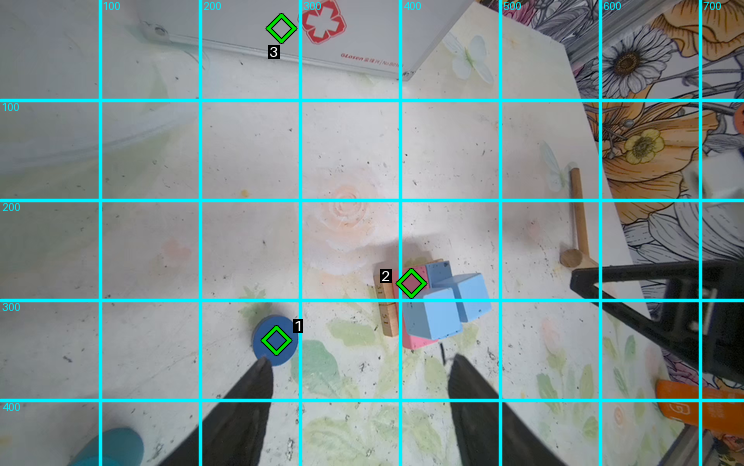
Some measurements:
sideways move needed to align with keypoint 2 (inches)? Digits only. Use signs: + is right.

1.7

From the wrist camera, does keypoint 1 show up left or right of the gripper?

left

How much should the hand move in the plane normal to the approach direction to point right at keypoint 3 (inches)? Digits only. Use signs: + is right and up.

(-2.5, 4.9)

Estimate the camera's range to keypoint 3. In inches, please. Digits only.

8.4

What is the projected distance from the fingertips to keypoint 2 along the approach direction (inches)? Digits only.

4.5

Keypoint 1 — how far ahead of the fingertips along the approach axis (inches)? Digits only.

2.6

